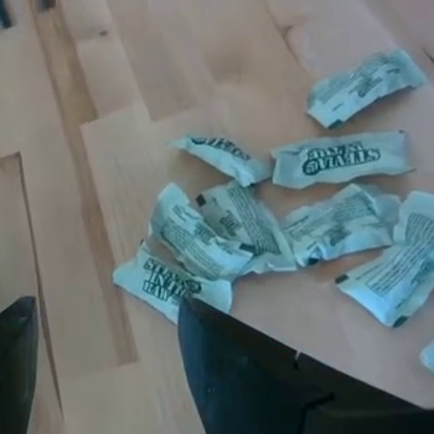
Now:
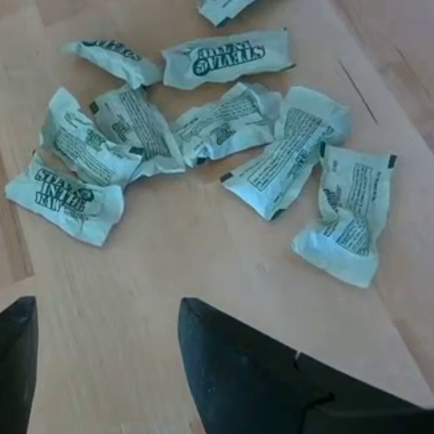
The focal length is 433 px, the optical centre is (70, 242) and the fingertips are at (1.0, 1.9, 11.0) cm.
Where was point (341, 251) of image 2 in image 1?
out of view
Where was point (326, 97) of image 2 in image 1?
out of view
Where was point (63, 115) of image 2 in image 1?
[172, 207]
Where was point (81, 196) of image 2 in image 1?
[189, 287]
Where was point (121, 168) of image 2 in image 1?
[231, 263]
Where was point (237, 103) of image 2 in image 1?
[351, 204]
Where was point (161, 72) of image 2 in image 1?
[271, 171]
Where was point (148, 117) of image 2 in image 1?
[257, 214]
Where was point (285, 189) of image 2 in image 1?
[408, 296]
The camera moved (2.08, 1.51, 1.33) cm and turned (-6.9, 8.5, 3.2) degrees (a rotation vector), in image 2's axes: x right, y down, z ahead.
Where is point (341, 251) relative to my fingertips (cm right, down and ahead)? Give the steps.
In image 1: out of view, so can't triangulate
Estimated depth: about 16.6 cm
Right of the camera = (x - centre x) * depth / focal length = (341 - 70) * 16.6 / 433 = 10.4 cm
Down from the camera = (y - centre y) * depth / focal length = (251 - 242) * 16.6 / 433 = 0.3 cm
From the fingertips = (right, down, depth) - fingertips = (10.4, 0.3, 16.6) - (1.0, 1.9, 11.0) = (9.4, -1.6, 5.6) cm
Between the fingers? no
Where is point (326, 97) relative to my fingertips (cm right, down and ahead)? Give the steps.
In image 1: out of view, so can't triangulate
Estimated depth: about 18.0 cm
Right of the camera: about 10.8 cm
Down from the camera: about -6.1 cm
From the fingertips = (right, down, depth) - fingertips = (10.8, -6.1, 18.0) - (1.0, 1.9, 11.0) = (9.8, -8.0, 7.0) cm
Between the fingers? no
